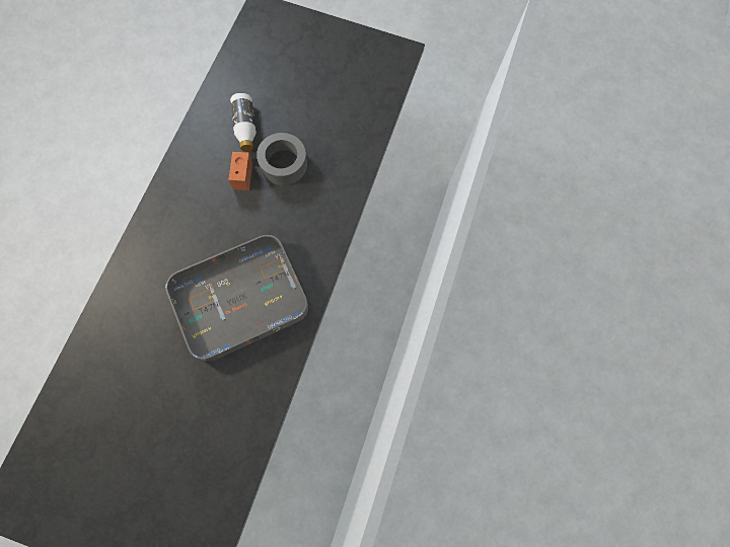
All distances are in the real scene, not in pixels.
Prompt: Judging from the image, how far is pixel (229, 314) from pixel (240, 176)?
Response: 32cm

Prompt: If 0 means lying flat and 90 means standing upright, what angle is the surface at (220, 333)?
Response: 0°

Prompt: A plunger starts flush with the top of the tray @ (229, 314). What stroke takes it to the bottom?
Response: 4cm

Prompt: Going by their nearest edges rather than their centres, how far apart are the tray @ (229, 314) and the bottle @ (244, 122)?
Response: 23cm

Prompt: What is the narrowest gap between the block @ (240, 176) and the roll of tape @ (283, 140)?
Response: 2cm

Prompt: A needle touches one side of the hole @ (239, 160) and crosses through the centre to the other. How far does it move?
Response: 2cm

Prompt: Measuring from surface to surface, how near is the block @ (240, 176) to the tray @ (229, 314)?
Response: 14cm

